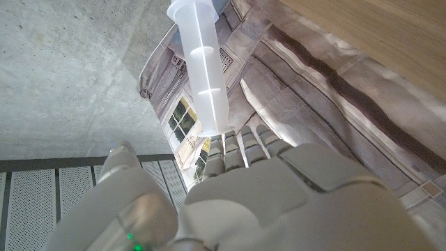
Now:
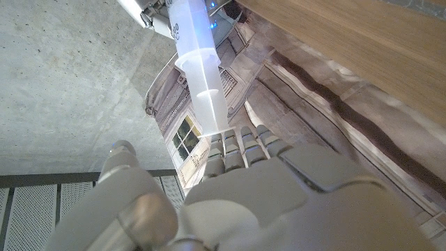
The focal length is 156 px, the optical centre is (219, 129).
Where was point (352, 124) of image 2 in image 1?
[347, 98]
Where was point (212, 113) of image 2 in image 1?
moved
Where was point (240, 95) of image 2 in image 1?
[235, 73]
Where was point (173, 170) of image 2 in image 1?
[171, 154]
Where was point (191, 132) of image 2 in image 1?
[187, 113]
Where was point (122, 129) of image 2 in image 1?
[117, 113]
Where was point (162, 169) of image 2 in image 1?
[159, 154]
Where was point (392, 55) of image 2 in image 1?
[392, 21]
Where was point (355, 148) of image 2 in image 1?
[349, 122]
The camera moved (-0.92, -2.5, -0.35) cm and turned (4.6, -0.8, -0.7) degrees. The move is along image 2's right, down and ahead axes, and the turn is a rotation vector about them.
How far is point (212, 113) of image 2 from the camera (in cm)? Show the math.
Same point in image 1: it moved, so can't triangulate
Depth by eye: about 17.0 cm
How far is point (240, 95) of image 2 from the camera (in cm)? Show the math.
Same point in image 1: (235, 73)
Lens distortion: small, but non-square pixels can throw off triangulation
Depth by eye: about 70.1 cm
